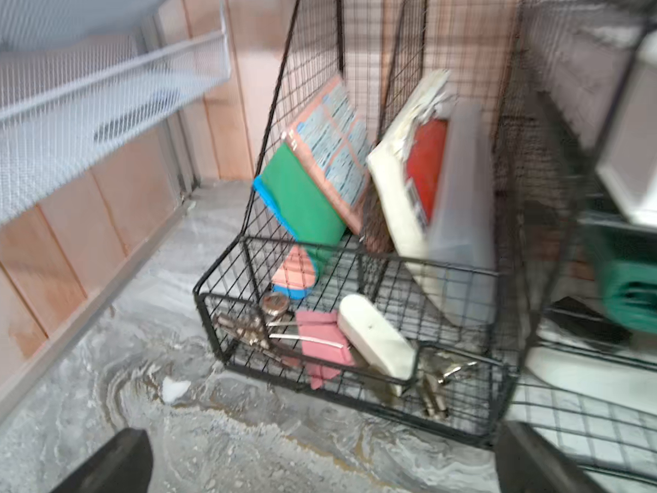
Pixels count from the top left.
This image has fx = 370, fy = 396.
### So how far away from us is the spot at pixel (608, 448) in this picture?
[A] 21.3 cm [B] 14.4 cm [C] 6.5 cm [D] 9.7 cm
A

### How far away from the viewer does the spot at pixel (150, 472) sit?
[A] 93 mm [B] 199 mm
A

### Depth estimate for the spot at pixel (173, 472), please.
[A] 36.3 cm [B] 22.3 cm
B

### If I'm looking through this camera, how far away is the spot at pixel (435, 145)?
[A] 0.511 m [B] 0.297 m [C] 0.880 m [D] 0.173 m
B

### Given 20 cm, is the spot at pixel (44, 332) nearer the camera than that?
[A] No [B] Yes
A

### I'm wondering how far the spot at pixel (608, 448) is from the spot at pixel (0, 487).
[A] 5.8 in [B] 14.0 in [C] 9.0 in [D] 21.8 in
B

